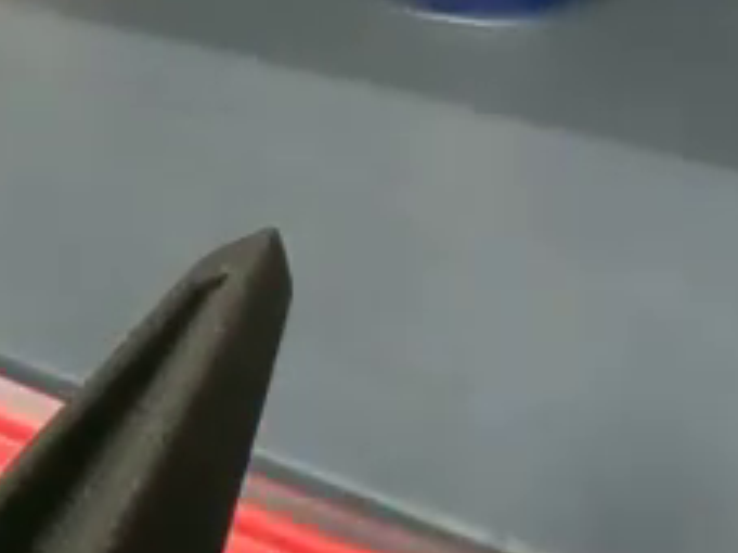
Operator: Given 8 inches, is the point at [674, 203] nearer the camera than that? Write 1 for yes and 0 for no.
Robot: 0
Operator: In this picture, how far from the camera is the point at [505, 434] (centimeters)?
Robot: 22.8 centimeters from the camera.
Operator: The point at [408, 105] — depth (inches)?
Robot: Approximately 13.2 inches.
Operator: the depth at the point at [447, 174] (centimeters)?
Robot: 30.4 centimeters from the camera.
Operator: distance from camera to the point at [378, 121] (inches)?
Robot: The camera is 13.0 inches from the point at [378, 121].
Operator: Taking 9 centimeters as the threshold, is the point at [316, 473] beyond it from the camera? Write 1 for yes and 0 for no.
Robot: 1
